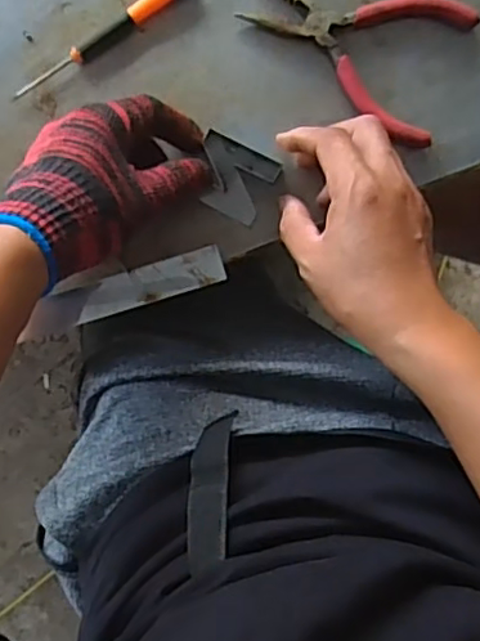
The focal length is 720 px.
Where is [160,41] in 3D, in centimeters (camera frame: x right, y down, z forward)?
(-5.4, -18.8, 48.2)

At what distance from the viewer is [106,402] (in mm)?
513

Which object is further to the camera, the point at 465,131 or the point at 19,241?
the point at 465,131

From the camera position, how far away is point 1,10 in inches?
18.89

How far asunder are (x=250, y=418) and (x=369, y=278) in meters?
0.133

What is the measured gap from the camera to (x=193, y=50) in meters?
0.485

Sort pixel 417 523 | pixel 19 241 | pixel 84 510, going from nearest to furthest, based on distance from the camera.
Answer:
pixel 19 241 → pixel 417 523 → pixel 84 510

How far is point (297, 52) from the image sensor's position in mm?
481

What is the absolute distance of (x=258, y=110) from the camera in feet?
1.599

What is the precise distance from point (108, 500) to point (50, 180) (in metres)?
0.210

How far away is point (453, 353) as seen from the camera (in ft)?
1.299

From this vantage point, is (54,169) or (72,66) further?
(72,66)

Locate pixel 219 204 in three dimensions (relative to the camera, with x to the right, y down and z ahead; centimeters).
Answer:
(-1.4, -8.1, 49.7)

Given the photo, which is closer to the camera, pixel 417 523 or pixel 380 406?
pixel 417 523

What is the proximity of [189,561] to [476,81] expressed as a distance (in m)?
0.359

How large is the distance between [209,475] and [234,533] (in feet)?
0.133

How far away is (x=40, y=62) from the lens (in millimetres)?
484

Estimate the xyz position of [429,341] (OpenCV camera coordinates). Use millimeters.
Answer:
(104, 12, 400)

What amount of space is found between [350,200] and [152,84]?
169 mm

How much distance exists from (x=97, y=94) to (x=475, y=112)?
0.839 feet

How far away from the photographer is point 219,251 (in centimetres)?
49.7

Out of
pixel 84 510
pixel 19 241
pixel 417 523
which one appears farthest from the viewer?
pixel 84 510

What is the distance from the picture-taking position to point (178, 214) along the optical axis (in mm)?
504
